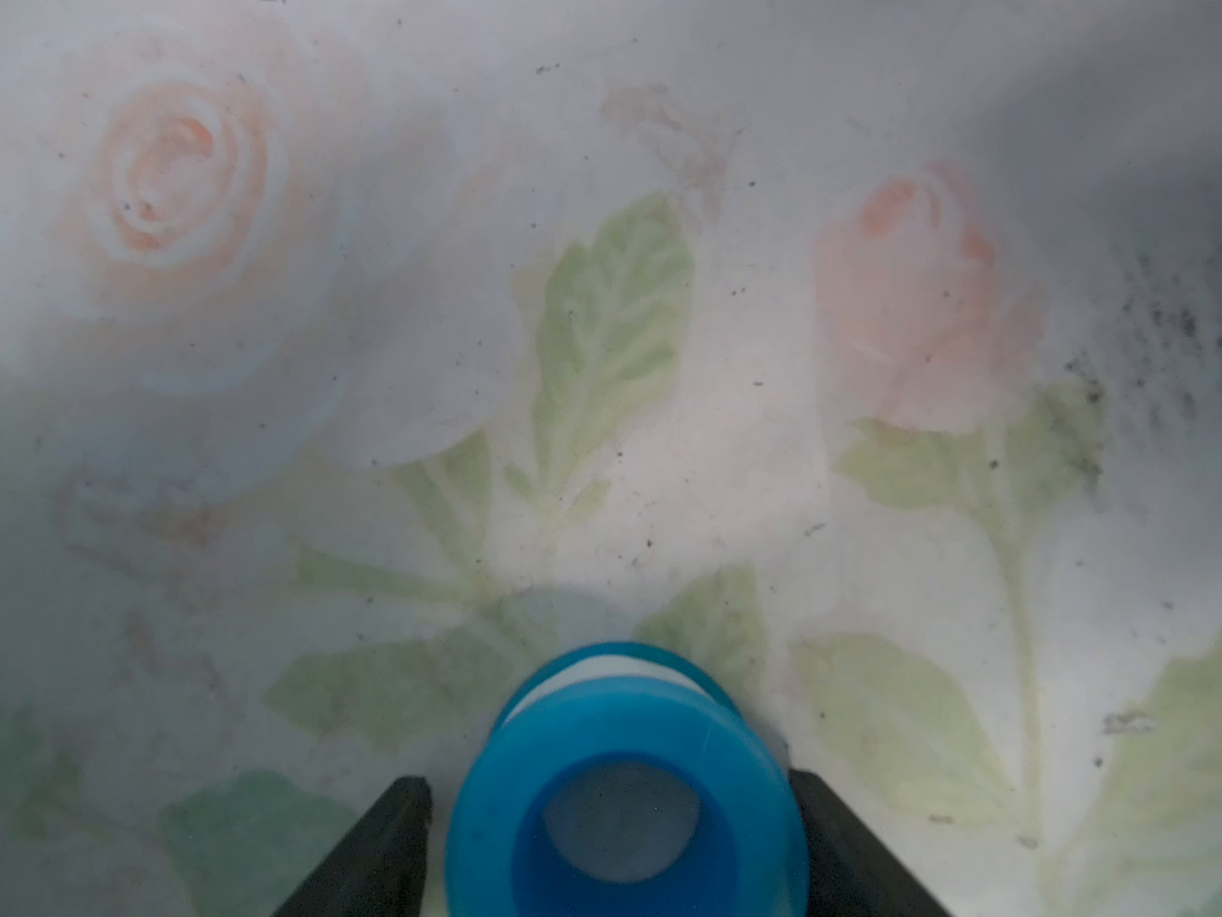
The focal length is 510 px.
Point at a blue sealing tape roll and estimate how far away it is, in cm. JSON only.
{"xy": [617, 701], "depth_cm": 7.6}
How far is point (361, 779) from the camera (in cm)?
9.6
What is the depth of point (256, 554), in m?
0.099
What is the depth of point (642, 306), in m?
0.100
